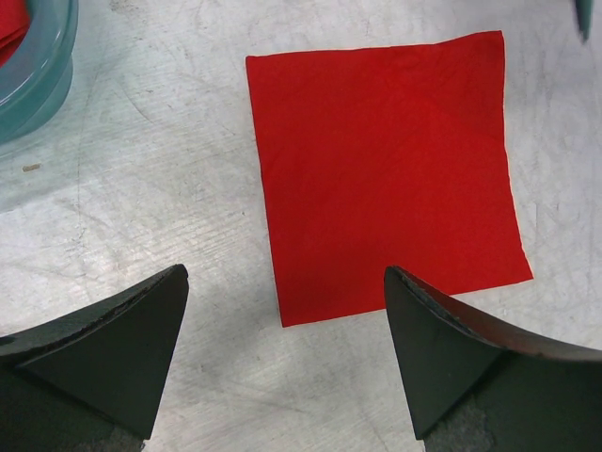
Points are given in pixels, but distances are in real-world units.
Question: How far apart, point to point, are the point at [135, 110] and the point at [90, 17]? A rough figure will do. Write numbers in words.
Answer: Seven centimetres

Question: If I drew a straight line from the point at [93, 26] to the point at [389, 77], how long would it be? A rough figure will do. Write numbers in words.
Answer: Twenty-two centimetres

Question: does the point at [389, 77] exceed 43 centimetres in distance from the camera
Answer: No

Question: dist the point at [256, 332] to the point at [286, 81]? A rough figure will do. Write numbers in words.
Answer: Eighteen centimetres

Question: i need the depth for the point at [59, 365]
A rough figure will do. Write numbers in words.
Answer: Seven centimetres

